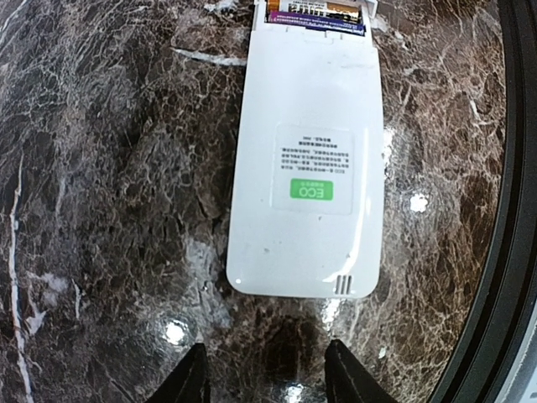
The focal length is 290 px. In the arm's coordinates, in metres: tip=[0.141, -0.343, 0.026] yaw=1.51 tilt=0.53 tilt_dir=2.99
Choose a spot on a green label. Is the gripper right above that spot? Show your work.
Green label: at (310, 191)
Going straight down, the gripper lands at: (266, 339)
Offset right in the image ≈ 0.015 m
Offset up in the image ≈ 0.058 m
Image right, in the arm's axes = (cos(yaw), sin(yaw)) = (cos(1.51), sin(1.51)) = (0.061, 0.998)
Image up, in the arm's axes = (-sin(yaw), cos(yaw)) = (-0.998, 0.061)
Move = offset right × image right + offset up × image up = 0.015 × (0.061, 0.998) + 0.058 × (-0.998, 0.061) = (-0.057, 0.019) m
New position = tip + move = (0.141, -0.343) + (-0.057, 0.019) = (0.084, -0.324) m
Distance to move = √((-0.057)² + 0.019²) = 0.060 m
Lined up (within 0.02 m)? 0.060 ≥ 0.02, so no
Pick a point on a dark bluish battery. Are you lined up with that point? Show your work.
Dark bluish battery: at (317, 23)
Going straight down, the gripper lands at: (266, 339)
Offset right in the image ≈ 0.024 m
Offset up in the image ≈ 0.132 m
Image right, in the arm's axes = (cos(yaw), sin(yaw)) = (cos(1.51), sin(1.51)) = (0.061, 0.998)
Image up, in the arm's axes = (-sin(yaw), cos(yaw)) = (-0.998, 0.061)
Move = offset right × image right + offset up × image up = 0.024 × (0.061, 0.998) + 0.132 × (-0.998, 0.061) = (-0.130, 0.032) m
New position = tip + move = (0.141, -0.343) + (-0.130, 0.032) = (0.011, -0.311) m
Distance to move = √((-0.130)² + 0.032²) = 0.134 m
Lined up (within 0.02 m)? 0.134 ≥ 0.02, so no
